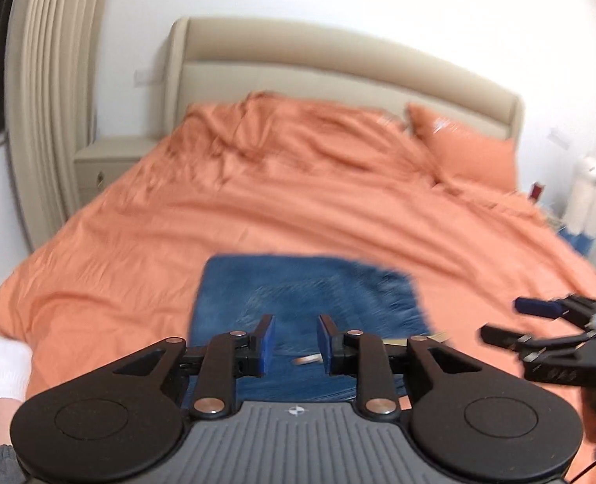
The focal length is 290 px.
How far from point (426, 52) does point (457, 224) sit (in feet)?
3.551

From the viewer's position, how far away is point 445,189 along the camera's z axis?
1.020m

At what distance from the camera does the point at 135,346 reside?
317 mm

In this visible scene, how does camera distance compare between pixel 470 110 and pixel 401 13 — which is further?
pixel 470 110

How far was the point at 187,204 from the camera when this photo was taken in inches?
24.04

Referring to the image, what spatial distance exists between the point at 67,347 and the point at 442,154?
143.2cm

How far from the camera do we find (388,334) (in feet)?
1.197

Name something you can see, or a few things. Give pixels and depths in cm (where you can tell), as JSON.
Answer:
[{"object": "bedside cabinet", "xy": [111, 162], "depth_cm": 113.5}, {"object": "beige padded headboard", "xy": [334, 64], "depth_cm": 121.7}, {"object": "orange pillow", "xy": [463, 154], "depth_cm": 117.8}, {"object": "orange bedsheet", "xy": [295, 201], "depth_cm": 72.7}, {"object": "white sock", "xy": [3, 366]}, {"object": "blue denim pants", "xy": [306, 291], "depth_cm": 42.4}]

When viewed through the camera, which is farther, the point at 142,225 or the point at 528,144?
the point at 528,144

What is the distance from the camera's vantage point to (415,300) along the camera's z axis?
43.8 centimetres

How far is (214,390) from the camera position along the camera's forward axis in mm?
65

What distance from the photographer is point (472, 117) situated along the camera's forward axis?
52.98 inches

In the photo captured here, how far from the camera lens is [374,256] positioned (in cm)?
58.7

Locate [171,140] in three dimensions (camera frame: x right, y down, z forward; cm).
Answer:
(-51.8, -42.1, 107.6)

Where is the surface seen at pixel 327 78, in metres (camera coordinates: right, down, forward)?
(0.144, -0.786, 1.243)

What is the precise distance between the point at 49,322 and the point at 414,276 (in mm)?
646

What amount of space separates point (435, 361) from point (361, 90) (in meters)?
1.445

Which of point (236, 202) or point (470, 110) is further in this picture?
point (470, 110)
